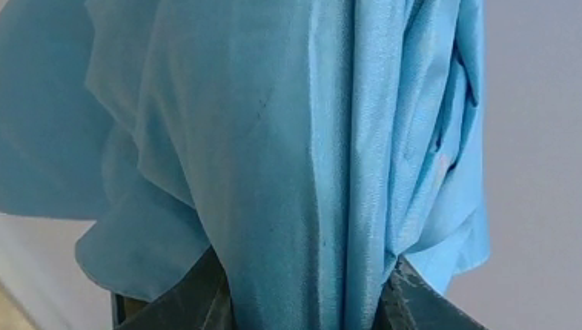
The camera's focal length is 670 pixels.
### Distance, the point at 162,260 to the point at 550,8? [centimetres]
approximately 31 centimetres

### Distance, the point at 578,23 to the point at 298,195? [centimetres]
approximately 33 centimetres

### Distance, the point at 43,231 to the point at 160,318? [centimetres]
approximately 51 centimetres

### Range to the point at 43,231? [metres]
approximately 0.57 metres

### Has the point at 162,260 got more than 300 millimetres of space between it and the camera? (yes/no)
no

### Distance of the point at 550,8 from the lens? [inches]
approximately 15 inches

